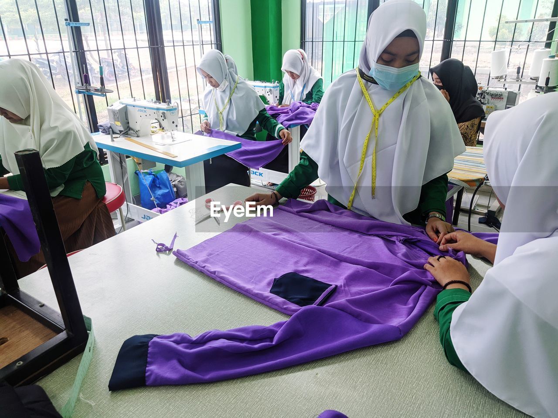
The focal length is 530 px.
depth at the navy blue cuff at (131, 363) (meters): 1.008
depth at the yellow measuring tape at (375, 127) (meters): 1.509
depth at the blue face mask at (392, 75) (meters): 1.467
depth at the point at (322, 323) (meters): 1.078
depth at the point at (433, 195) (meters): 1.506
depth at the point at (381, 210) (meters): 1.530
